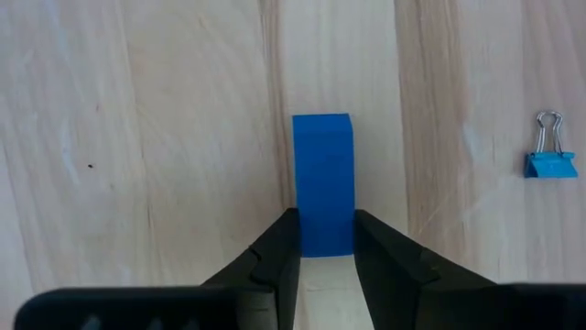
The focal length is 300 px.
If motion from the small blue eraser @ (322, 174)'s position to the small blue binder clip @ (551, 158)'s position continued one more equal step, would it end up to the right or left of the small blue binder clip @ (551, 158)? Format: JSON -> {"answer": "right"}
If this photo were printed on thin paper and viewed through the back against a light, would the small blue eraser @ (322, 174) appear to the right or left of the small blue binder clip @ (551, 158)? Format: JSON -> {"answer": "right"}
